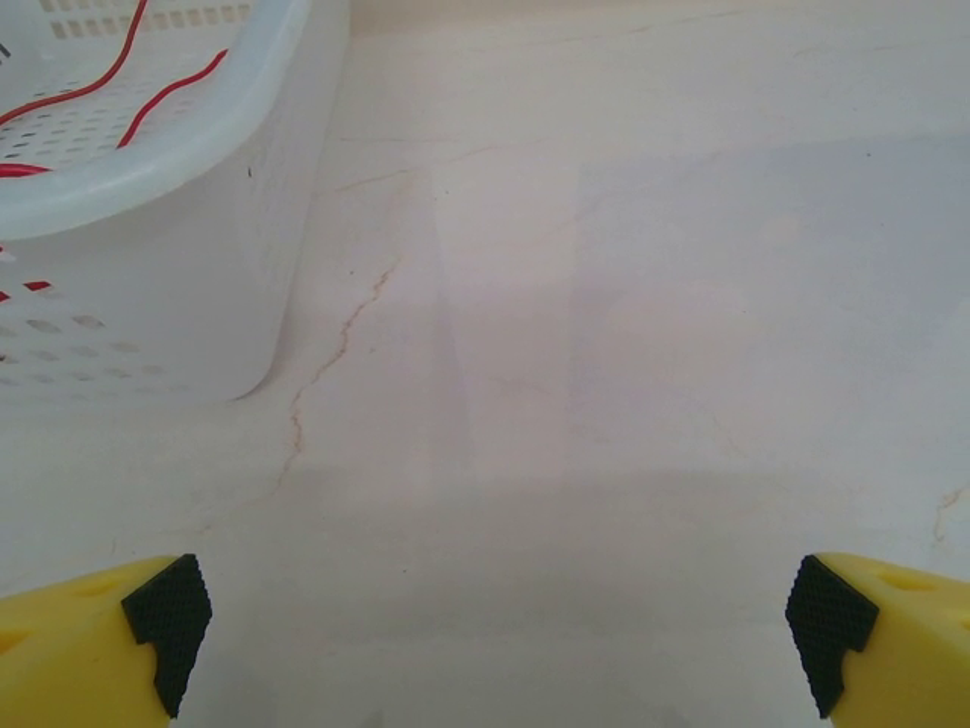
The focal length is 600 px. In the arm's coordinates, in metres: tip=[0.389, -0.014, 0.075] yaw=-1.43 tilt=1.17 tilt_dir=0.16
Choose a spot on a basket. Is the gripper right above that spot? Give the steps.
Basket: pixel (149, 251)
Spot straight below the gripper: (509, 681)
Gap right in the image ≈ -0.063 m
Gap up in the image ≈ 0.054 m
Image right, in the arm's axes = (cos(yaw), sin(yaw)) = (cos(-1.43), sin(-1.43)) = (0.140, -0.990)
Image up, in the arm's axes = (-sin(yaw), cos(yaw)) = (0.990, 0.140)
Move = gap right × image right + gap up × image up = -0.063 × (0.140, -0.990) + 0.054 × (0.990, 0.140) = (0.045, 0.070) m
Target = tip + move = (0.389, -0.014) + (0.045, 0.070) = (0.434, 0.056) m
Length of the move = √(0.045² + 0.070²) = 0.083 m
Lined up (within 0.02 m)? 0.083 ≥ 0.02, so no
